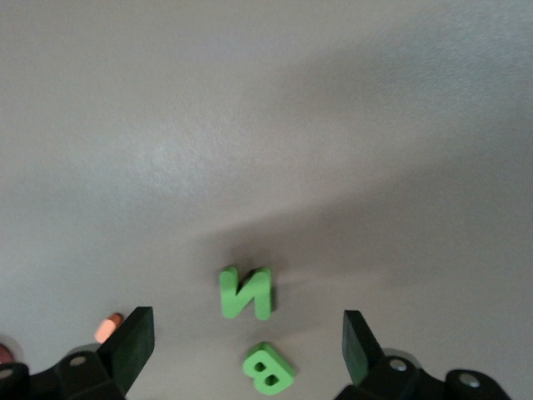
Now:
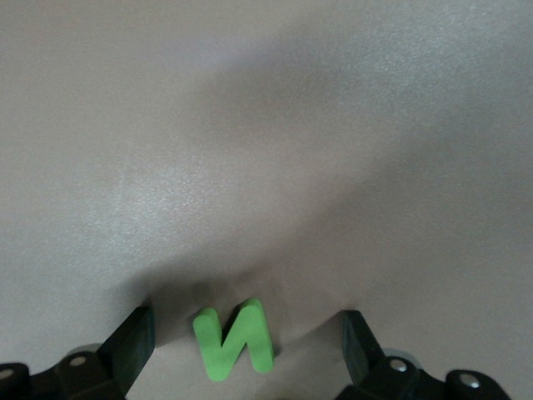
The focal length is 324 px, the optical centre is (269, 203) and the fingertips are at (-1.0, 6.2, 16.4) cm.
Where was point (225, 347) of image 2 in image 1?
[238, 296]
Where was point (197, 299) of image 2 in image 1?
[225, 258]
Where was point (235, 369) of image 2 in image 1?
[242, 313]
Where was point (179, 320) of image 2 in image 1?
[209, 269]
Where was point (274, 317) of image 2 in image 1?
[278, 284]
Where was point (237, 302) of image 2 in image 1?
[253, 267]
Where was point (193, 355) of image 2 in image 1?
[214, 296]
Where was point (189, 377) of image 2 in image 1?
[208, 311]
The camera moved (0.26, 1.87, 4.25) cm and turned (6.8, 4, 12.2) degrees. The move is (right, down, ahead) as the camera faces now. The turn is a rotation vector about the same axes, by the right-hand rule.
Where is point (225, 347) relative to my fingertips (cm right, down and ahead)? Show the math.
Match in image 1: (238, 296)
Lens distortion: small, but the point shifts too little to triangulate reliably
Depth by eye ≈ 14.0 cm
Right of the camera = (x - centre x) · depth / focal length = (225 - 269) · 14.0 / 324 = -1.9 cm
Down from the camera = (y - centre y) · depth / focal length = (347 - 203) · 14.0 / 324 = 6.2 cm
From the fingertips = (right, down, depth) - fingertips = (-1.9, 6.2, 14.0) - (-1.0, 6.2, 16.4) = (-0.9, 0.0, -2.4) cm
Would the fingertips close on that exact spot? yes
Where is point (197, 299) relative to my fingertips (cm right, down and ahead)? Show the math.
Match in image 1: (225, 258)
Lens distortion: small
Corrected for the turn = (225, 258) rotated by (-6.8, -4, -12.2) degrees = (218, 310)
Disparity in x = 218 - 197 = 21 px
Pixels from centre = 218 - 269 = -51 px
Depth = (focal length · move right - pixels from centre · move ahead) / disparity = (324 · 0.26 - (-51) · 4.25) / 21 = (84.24 - (-216.75)) / 21 = 300.99 / 21 = 14.3 cm
Right of the camera = (x - centre x) · depth / focal length = (197 - 269) · 14.3 / 324 = -3.2 cm
Down from the camera = (y - centre y) · depth / focal length = (299 - 203) · 14.3 / 324 = 4.2 cm
From the fingertips = (right, down, depth) - fingertips = (-3.2, 4.2, 14.3) - (-1.0, 6.2, 16.4) = (-2.2, -2.0, -2.1) cm
Would the fingertips close on that exact spot? no
